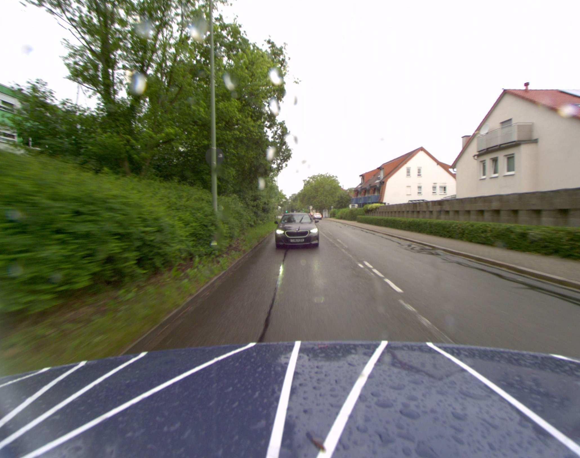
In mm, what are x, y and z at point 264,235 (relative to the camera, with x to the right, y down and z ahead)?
(-1513, 357, 16070)

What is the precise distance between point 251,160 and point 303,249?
9.21m

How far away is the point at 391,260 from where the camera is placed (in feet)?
27.8

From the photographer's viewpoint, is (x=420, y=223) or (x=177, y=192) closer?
(x=177, y=192)

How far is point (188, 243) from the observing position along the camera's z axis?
730cm

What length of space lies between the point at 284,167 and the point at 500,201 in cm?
1380

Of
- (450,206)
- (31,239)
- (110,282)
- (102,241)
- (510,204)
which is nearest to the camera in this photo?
(31,239)

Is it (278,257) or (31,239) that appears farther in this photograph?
(278,257)

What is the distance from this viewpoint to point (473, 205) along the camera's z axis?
12.2 m

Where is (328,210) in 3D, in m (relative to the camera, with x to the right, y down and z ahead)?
(11.81, -5.73, 76.83)

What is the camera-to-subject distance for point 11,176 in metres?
4.39

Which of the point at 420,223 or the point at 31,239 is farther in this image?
the point at 420,223

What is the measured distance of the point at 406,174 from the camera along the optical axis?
3812 centimetres

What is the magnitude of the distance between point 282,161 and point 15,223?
17753 mm

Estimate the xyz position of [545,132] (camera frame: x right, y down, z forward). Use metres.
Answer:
(15.65, -5.86, 14.78)

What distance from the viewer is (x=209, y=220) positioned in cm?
802

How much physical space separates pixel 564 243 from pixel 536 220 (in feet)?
7.45

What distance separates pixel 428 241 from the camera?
12482mm

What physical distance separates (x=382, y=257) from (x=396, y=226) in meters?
12.2

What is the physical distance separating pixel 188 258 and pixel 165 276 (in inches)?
50.6

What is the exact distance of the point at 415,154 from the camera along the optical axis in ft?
124

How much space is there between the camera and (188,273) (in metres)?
6.56

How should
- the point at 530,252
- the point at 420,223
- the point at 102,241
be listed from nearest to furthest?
the point at 102,241 → the point at 530,252 → the point at 420,223
